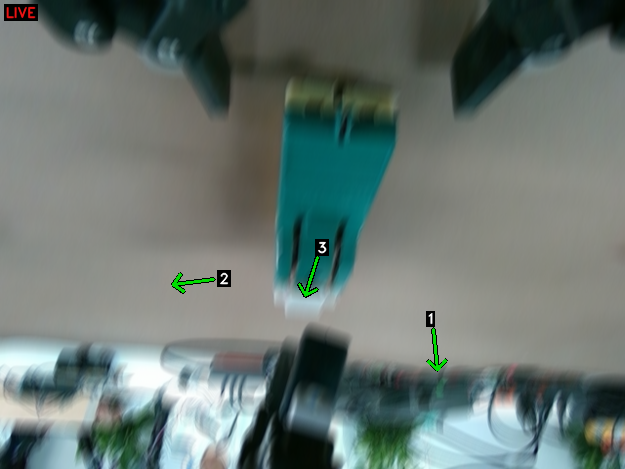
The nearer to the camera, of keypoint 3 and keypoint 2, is keypoint 3.
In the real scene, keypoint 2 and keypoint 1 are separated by 481 mm, point to point.
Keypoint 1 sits 632 mm from the camera.
